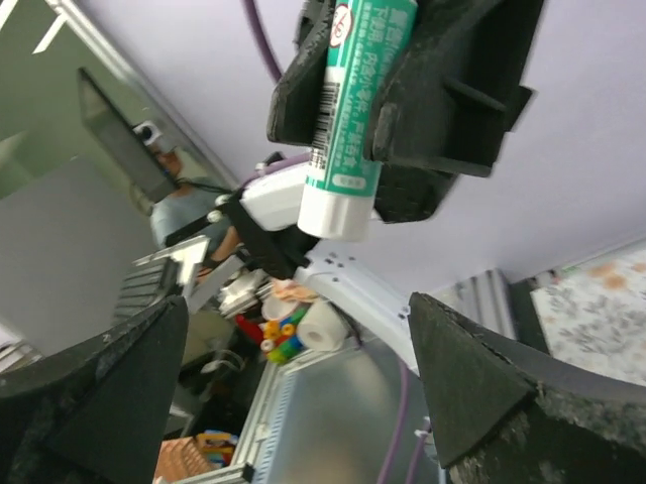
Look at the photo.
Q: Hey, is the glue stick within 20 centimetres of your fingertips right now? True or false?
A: True.
